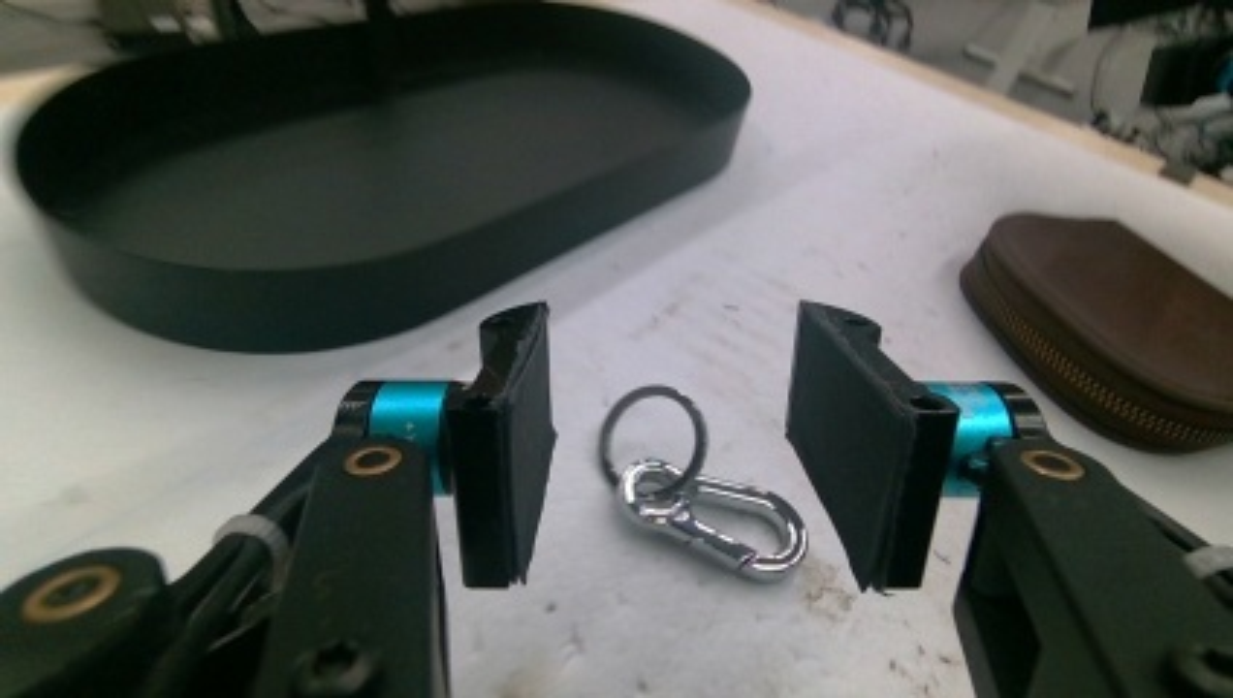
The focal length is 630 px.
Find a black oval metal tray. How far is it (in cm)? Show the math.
Position in the image: (298, 184)
Opposite edges: (51, 231), (740, 122)
Size in the image = sqrt((740 - 51)^2 + (231 - 122)^2) = 698 px
Actual size: about 24.1 cm
Depth = focal length * actual size / size in the image = 630 * 24.1 / 698 = 21.8 cm
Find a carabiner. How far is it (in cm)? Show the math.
Position in the image: (661, 516)
Opposite edges: (625, 468), (800, 555)
Size in the image = sqrt((800 - 625)^2 + (555 - 468)^2) = 195 px
Actual size: about 4.8 cm
Depth = focal length * actual size / size in the image = 630 * 4.8 / 195 = 15.5 cm
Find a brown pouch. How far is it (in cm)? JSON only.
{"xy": [1112, 324], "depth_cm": 21.0}
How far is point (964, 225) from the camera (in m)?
0.303
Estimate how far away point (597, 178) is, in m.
0.222
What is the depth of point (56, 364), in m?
0.163
